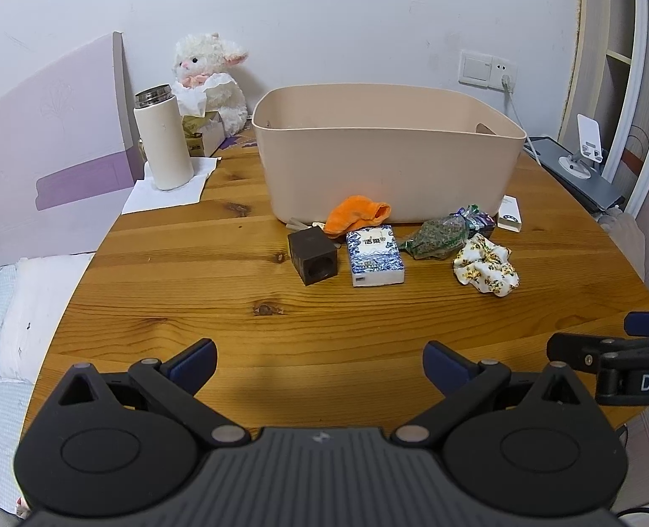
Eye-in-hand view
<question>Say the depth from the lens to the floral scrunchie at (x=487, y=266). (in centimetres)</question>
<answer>~26.0 cm.</answer>
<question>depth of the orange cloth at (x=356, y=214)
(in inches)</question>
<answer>~11.4 in.</answer>
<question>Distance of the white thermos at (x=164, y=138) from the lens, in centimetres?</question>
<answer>~37.2 cm.</answer>
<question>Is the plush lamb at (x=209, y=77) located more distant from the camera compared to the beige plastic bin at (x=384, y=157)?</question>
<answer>Yes.</answer>
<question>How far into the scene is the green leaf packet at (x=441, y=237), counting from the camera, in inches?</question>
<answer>~11.1 in.</answer>
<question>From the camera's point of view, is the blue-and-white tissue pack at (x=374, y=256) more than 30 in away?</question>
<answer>No.</answer>
